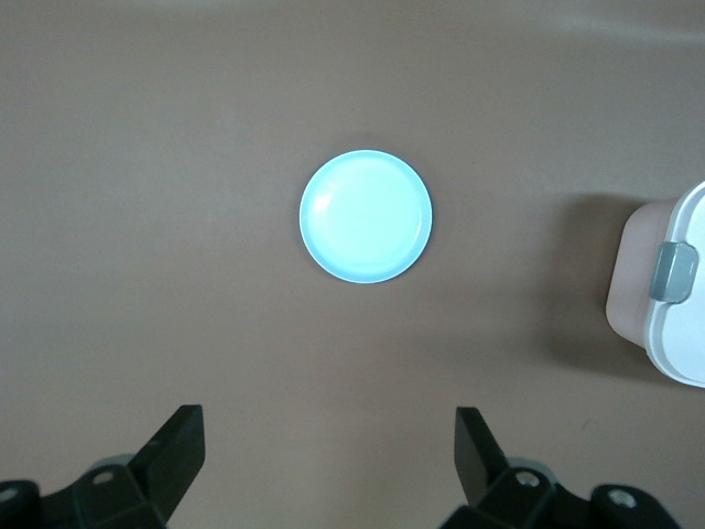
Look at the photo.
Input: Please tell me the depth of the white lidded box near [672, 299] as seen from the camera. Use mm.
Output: about 458mm
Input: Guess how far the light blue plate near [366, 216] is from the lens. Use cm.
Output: about 60.9cm
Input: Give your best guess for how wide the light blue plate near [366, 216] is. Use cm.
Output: about 18.7cm
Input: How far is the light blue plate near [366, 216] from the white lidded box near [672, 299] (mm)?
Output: about 377mm
